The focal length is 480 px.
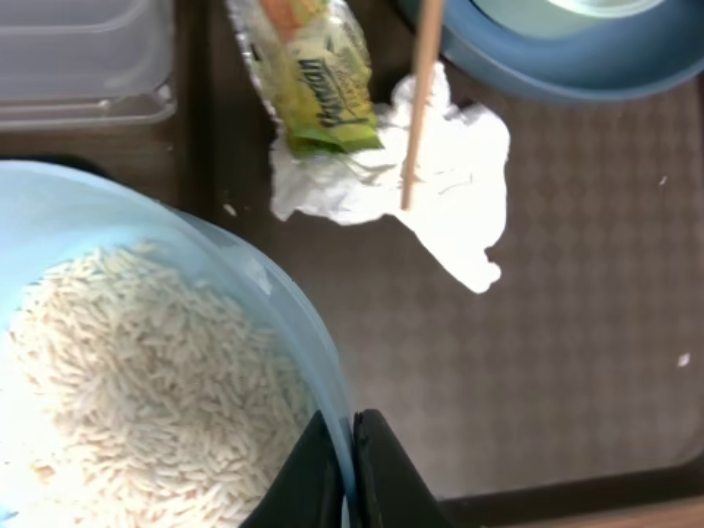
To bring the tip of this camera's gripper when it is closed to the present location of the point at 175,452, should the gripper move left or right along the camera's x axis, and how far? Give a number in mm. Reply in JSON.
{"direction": "left", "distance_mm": 38}

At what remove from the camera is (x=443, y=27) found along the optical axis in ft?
0.670

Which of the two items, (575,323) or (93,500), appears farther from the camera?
(575,323)

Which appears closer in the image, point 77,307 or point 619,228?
point 77,307

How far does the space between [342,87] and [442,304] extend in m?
0.114

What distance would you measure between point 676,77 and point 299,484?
243mm

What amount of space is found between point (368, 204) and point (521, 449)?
0.149m

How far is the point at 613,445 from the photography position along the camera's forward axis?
10.04 inches

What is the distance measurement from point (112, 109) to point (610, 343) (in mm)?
276

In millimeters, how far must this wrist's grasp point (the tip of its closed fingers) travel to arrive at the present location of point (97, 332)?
62

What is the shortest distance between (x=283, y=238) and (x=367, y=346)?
0.066m

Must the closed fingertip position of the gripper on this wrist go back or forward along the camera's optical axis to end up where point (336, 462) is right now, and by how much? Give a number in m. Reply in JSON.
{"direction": "back", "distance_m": 0.019}

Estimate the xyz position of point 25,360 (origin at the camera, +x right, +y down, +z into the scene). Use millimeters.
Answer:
(-78, 23, 111)

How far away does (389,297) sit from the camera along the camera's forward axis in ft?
0.770

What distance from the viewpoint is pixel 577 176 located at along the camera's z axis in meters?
0.259

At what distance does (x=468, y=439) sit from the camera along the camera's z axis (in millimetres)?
239

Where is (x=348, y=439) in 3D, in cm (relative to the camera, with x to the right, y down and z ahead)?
(-0.1, 2.9, 7.9)

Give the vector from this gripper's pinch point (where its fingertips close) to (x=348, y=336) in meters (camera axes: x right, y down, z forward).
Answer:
(0.001, 0.001, 0.134)

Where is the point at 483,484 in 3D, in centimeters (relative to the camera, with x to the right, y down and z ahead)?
(6.6, 11.1, 24.0)

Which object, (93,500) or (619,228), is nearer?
(93,500)

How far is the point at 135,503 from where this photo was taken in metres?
0.109

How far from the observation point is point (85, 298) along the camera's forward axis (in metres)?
0.112

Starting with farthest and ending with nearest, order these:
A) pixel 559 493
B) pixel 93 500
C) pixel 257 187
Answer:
pixel 559 493 → pixel 257 187 → pixel 93 500

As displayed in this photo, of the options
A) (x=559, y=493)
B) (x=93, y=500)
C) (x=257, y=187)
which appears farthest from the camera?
(x=559, y=493)

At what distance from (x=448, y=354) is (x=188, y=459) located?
0.156m

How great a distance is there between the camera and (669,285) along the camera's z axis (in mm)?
266

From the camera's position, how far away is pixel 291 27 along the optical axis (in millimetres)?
219
